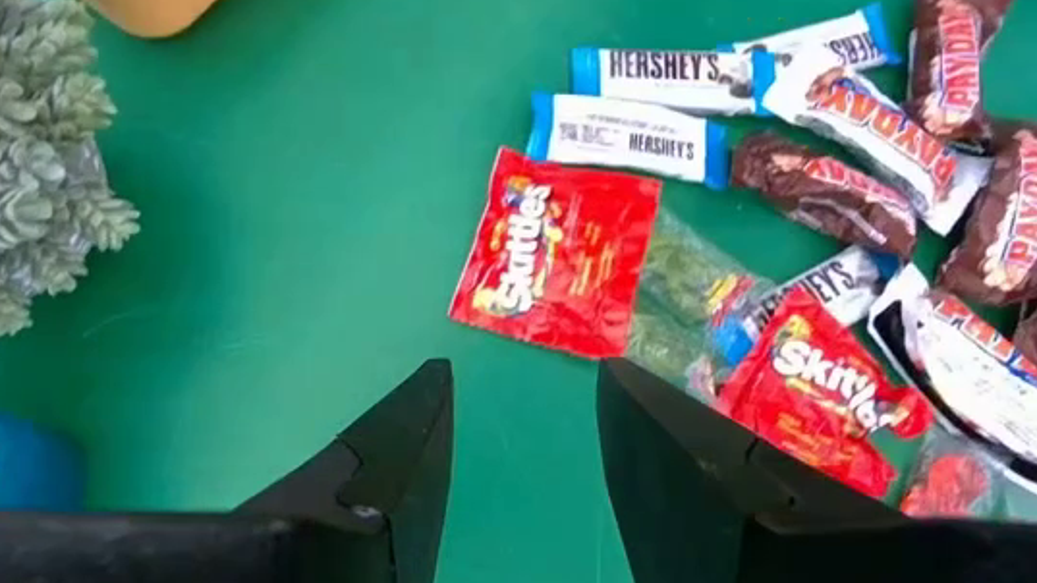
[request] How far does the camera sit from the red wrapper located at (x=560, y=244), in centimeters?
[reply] 26.6 centimeters.
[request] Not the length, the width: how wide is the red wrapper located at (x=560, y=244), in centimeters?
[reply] 7.1 centimeters.
